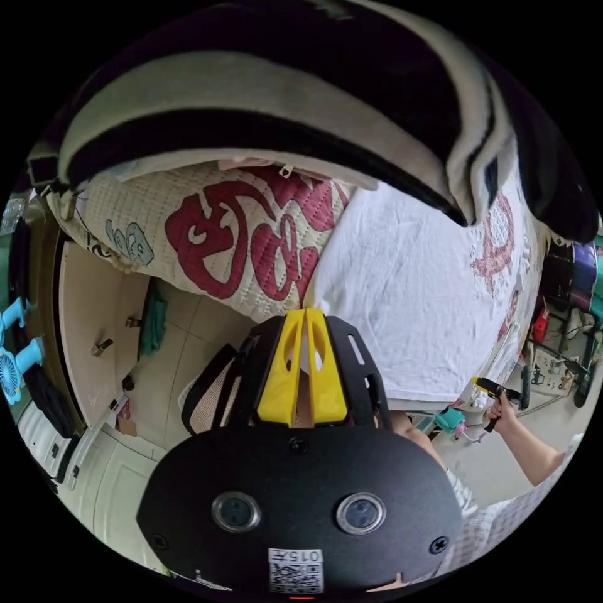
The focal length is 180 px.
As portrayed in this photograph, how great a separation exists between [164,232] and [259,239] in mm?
116

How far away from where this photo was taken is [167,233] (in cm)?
15.7

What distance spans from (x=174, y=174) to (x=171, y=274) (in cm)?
12.3

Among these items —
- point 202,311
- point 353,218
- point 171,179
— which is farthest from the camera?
point 202,311

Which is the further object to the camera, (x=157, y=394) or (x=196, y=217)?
(x=157, y=394)

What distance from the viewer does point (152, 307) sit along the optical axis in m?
0.64

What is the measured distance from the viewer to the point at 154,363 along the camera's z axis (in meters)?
0.73

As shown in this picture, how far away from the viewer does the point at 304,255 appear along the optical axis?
0.20m

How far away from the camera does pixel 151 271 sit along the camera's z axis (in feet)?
0.59

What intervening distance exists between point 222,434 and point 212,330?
2.755 ft

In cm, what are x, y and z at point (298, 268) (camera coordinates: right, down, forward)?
(-0.5, -4.7, 20.6)

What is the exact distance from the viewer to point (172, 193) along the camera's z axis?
139 millimetres

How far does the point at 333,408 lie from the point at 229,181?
22.3 cm

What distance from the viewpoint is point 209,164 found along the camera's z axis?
5.54 inches

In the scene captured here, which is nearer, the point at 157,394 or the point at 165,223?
the point at 165,223

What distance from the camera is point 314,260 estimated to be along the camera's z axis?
0.685 ft

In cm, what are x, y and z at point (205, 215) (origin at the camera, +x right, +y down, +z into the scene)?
(-10.8, -10.2, 16.1)

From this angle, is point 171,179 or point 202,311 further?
point 202,311

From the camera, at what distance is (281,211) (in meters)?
0.18

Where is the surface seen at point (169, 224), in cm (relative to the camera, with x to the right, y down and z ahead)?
(-15.2, -9.5, 15.3)

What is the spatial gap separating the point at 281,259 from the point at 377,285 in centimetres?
13.4

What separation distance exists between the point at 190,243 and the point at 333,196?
0.601 feet

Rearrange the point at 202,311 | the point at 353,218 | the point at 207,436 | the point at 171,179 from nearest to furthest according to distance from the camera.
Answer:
the point at 207,436 → the point at 171,179 → the point at 353,218 → the point at 202,311
